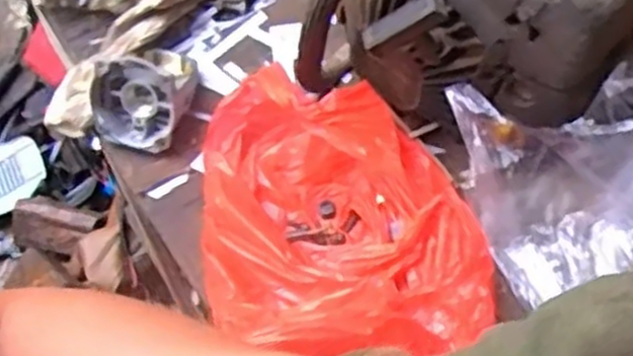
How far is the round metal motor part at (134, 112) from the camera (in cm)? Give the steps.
Opposite edges: (135, 57), (136, 151)
Physical span: about 9.0 cm
Span in the image = sqrt((136 - 135)^2 + (151 - 57)^2) = 94 px
Focal length: about 790 px
Distance from the camera = focal length * physical span / span in the image = 790 * 9.0 / 94 = 75.6 cm
